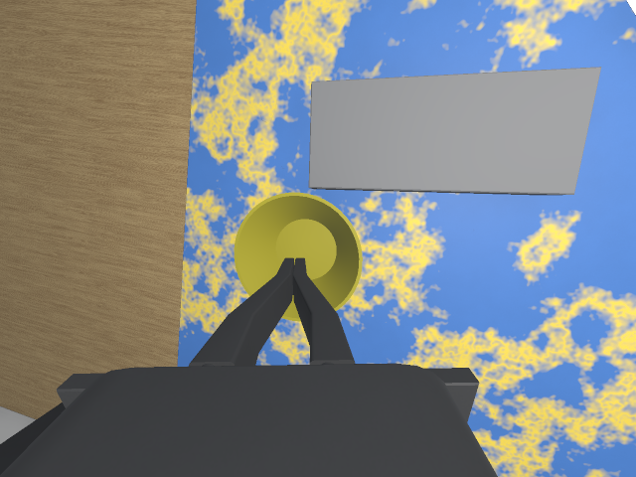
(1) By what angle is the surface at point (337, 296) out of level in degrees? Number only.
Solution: 60
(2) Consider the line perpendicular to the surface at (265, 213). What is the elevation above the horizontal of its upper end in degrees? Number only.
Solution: 29
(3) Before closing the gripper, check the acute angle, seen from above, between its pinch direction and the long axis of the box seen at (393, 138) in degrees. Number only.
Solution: 2
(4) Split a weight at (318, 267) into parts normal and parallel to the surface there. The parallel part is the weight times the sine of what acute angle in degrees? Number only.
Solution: 0
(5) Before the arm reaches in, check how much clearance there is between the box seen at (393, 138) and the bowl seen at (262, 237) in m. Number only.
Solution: 0.01
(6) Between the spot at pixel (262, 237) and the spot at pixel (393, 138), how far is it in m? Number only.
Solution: 0.13
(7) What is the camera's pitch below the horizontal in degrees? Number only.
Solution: 76
